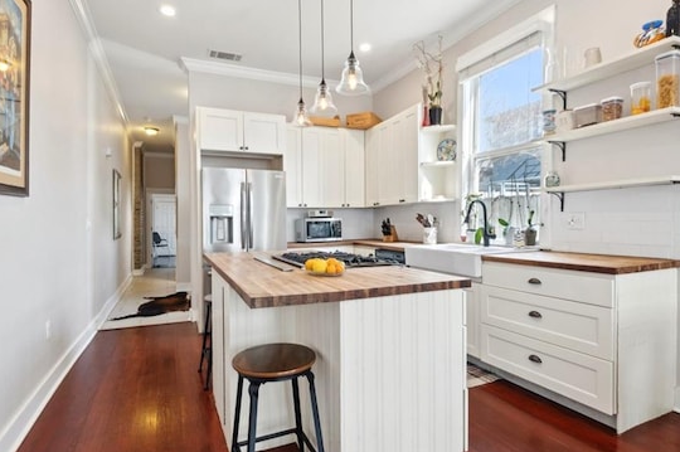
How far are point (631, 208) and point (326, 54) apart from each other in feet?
10.8

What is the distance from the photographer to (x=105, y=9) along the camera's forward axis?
3338mm

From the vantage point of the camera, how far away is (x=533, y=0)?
3069 millimetres

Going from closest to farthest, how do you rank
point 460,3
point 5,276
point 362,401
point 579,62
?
point 362,401
point 5,276
point 579,62
point 460,3

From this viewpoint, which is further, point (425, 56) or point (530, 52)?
point (425, 56)

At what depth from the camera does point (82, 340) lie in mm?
3478

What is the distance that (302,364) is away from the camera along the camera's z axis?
1513mm

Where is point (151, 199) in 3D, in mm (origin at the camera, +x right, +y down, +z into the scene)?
(-4716, -659, 9541)

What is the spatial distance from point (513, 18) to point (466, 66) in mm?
553

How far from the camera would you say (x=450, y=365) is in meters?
1.63

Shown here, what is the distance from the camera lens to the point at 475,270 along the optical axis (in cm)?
278

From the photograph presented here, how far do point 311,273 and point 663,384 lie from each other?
83.7 inches

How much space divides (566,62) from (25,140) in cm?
354

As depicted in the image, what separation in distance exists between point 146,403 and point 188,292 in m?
4.02

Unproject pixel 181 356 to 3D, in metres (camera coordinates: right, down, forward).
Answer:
(-1.38, 1.15, 3.32)

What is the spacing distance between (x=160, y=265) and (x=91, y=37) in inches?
297

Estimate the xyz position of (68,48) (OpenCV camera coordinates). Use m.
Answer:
(-2.24, -1.46, 3.15)

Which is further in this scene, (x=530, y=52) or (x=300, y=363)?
(x=530, y=52)

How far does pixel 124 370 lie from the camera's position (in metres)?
2.99

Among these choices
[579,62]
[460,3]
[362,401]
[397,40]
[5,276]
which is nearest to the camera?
[362,401]

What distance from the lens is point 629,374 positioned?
2.04 m

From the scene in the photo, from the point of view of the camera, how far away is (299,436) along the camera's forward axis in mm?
1742

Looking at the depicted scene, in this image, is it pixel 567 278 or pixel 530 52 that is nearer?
pixel 567 278
